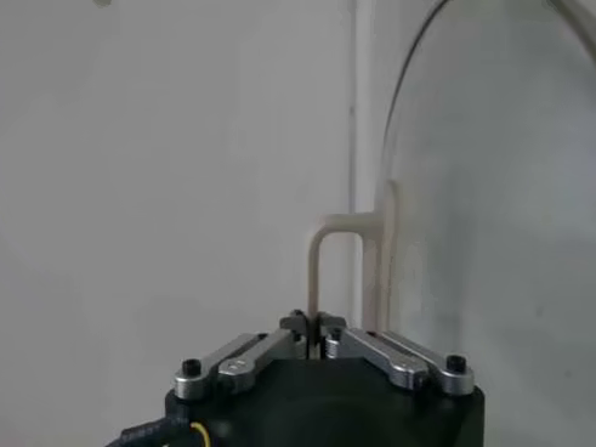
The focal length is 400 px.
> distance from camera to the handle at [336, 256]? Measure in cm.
Maybe 56.7 cm.
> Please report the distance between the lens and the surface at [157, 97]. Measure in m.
It's 0.523 m away.
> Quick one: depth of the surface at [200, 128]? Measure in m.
Approximately 0.531 m.
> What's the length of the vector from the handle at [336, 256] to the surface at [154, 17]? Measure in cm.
Straight line: 39.4 cm.
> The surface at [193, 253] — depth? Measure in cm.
Maybe 56.3 cm.
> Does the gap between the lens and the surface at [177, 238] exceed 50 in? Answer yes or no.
No.
